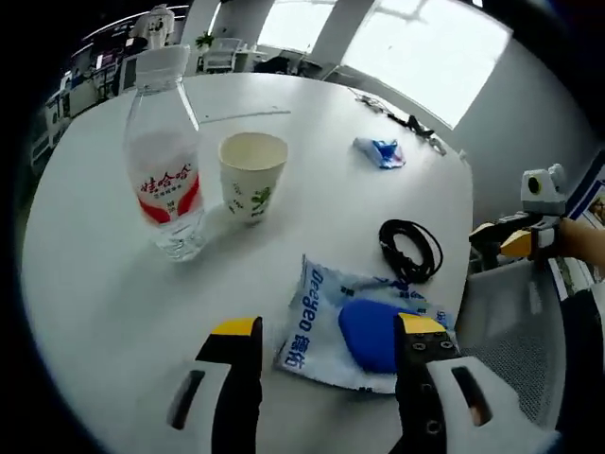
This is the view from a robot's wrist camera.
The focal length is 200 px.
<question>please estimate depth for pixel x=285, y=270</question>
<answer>19.4cm</answer>
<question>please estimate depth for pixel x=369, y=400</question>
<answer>13.4cm</answer>
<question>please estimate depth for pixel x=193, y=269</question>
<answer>15.7cm</answer>
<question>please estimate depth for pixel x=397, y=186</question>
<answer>39.6cm</answer>
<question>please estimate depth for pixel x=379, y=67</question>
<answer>176.7cm</answer>
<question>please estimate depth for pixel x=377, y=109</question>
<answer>91.0cm</answer>
